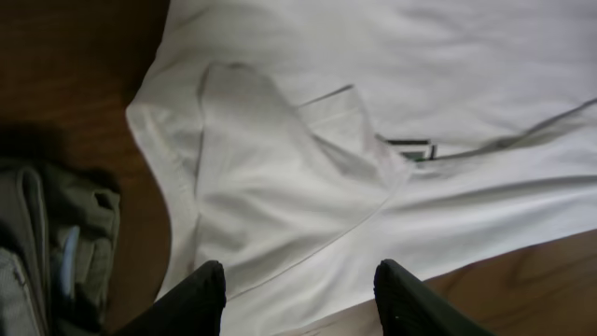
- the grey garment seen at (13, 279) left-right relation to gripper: left
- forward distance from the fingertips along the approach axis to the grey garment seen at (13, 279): 56 mm
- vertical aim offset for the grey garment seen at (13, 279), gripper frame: down 62 mm
